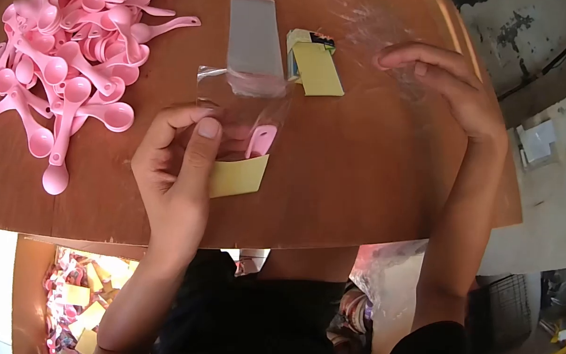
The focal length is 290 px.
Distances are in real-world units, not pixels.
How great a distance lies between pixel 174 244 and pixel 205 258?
42.0 centimetres

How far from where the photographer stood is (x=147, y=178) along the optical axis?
18.9 centimetres

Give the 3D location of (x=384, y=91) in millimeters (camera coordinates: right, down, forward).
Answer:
(169, -137, 443)

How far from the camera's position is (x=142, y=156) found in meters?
0.187

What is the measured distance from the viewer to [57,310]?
679 mm

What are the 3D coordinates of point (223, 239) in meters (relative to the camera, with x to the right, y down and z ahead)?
(-0.064, 0.069, 0.310)

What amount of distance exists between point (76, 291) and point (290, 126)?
2.755ft

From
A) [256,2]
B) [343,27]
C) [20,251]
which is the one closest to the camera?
[256,2]

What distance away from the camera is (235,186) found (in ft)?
0.930

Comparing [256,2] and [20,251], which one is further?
[20,251]

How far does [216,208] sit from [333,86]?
0.752 feet

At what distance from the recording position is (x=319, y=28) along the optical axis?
1.476 ft

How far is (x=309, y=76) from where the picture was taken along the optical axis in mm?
382

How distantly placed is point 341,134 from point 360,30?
237 millimetres

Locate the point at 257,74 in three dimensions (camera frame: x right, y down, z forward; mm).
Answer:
(-32, -138, 377)

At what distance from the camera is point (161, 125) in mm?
185

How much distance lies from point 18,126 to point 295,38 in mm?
411

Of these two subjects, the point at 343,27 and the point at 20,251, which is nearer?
the point at 343,27

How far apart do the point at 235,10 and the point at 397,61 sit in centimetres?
28.7

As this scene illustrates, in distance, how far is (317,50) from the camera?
403 millimetres

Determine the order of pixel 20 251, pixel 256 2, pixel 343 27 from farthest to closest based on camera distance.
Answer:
pixel 20 251 > pixel 343 27 > pixel 256 2

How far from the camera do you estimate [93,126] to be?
29.8cm
